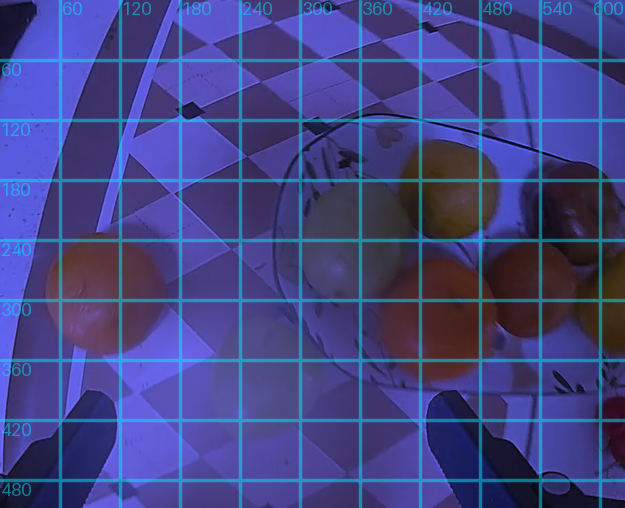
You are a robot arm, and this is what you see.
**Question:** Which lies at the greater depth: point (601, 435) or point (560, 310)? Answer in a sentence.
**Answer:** Point (601, 435) sits farther back.

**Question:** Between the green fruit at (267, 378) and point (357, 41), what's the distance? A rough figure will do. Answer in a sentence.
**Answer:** It comes to 0.25 metres.

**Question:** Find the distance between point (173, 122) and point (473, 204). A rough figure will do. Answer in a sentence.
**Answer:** That's roughly 0.19 metres.

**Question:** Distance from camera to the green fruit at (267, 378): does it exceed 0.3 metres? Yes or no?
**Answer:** No.

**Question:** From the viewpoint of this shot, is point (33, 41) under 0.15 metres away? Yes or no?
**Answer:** No.

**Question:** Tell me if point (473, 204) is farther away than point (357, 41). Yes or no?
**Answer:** No.

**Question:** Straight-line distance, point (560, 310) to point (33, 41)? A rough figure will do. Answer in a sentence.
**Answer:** It comes to 0.42 metres.

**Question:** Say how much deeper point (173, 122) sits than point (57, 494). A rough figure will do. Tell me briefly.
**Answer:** Estimated 0.19 metres.

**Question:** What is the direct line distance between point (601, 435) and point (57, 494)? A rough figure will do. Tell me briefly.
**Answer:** Approximately 0.34 metres.

